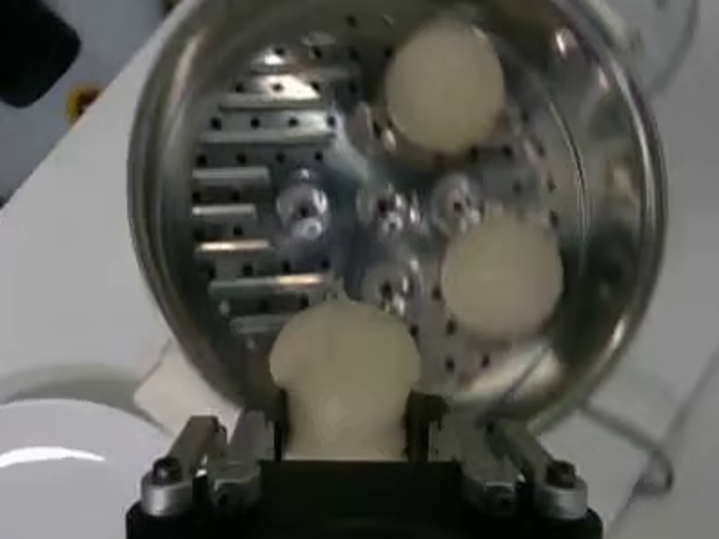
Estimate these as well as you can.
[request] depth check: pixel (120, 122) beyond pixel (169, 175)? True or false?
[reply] true
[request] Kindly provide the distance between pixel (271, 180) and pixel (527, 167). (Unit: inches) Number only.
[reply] 6.8
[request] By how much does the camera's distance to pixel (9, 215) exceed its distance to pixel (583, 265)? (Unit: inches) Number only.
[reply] 3.4
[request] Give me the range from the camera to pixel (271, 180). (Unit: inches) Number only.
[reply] 14.6
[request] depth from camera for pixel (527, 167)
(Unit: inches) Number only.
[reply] 16.0
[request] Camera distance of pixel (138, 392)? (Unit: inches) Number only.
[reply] 11.8
